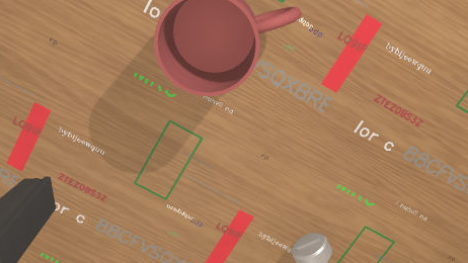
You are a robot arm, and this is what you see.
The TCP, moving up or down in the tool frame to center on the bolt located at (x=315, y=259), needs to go 0.23 m down.
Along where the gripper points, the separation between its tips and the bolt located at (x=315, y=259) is 0.26 m.
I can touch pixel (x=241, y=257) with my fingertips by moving 0.01 m to the left, 0.26 m down and 0.30 m forward.
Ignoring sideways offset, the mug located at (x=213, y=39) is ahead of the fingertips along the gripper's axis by 0.31 m.
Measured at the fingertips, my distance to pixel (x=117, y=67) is 0.34 m.
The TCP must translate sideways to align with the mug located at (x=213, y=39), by 0.04 m to the left.
